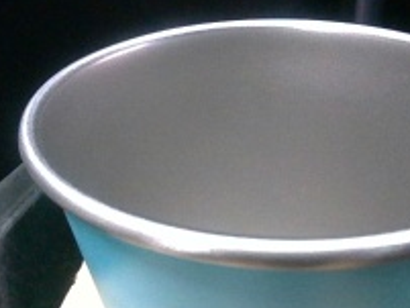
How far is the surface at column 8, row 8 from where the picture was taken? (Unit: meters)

1.042

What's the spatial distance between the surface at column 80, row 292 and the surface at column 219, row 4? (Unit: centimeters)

107.5

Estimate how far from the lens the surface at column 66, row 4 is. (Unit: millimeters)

1092

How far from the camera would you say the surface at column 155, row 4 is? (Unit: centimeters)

118.5

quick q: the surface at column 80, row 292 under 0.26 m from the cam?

No.

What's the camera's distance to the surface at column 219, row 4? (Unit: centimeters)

126.1

